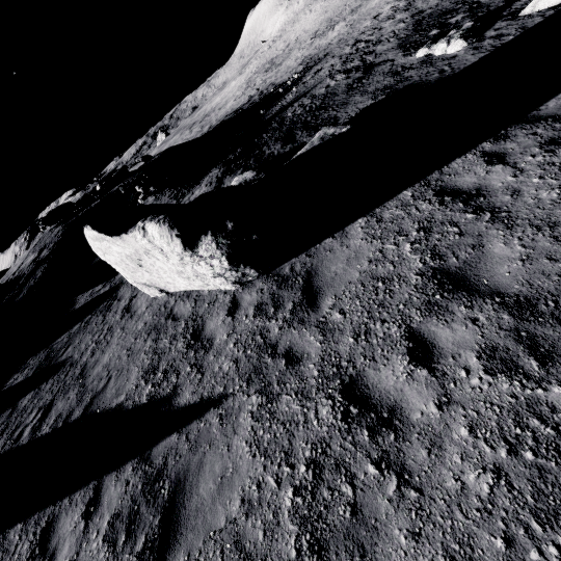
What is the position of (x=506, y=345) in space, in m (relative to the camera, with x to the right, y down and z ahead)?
(2.57, 0.74, 3.85)

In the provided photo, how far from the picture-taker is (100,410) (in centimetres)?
739

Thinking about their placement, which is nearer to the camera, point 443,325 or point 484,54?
point 443,325

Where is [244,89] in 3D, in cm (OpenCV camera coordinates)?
(-637, -3343, 5704)

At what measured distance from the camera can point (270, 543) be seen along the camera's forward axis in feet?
12.5

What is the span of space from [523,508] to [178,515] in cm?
409

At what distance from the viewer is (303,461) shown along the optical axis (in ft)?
13.9

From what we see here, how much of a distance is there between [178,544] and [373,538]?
2.60 meters

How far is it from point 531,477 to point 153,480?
4.99 metres

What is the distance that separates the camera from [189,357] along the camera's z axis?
22.9ft

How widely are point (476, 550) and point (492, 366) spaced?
1.74 m

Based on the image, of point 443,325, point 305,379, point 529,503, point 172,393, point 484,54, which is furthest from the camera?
point 484,54

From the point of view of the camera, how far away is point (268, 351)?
19.2 feet

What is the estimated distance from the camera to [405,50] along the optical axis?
13971 millimetres

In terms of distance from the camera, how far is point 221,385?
590cm

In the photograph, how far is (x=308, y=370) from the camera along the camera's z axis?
513 centimetres

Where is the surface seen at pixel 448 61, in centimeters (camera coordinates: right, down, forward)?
(532, -696, 1039)

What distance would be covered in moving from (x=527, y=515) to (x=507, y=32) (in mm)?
12111

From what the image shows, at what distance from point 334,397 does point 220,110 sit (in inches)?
2566

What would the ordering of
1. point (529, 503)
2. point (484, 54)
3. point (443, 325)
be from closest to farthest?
point (529, 503)
point (443, 325)
point (484, 54)

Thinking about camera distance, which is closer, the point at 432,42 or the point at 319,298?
the point at 319,298

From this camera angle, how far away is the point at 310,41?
41431 mm
